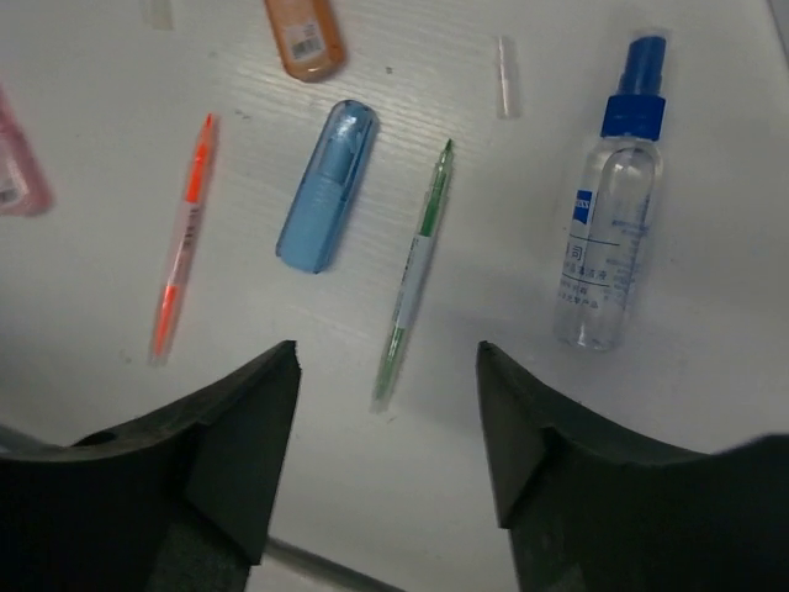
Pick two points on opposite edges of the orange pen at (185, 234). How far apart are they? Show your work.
Actual size ~ 14.6 cm
Endpoints: (157, 364), (212, 113)
Apparent size = sqrt((212 - 157)**2 + (364 - 113)**2) = 257 px
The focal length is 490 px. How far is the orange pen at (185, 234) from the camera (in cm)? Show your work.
Depth = focal length * actual size / apparent size = 490 * 14.6 / 257 = 27.8 cm
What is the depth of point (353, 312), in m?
0.254
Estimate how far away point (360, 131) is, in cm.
22.2
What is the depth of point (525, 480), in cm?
8.6
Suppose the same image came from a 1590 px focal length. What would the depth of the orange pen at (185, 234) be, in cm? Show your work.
Depth = focal length * actual size / apparent size = 1590 * 14.6 / 257 = 90.3 cm
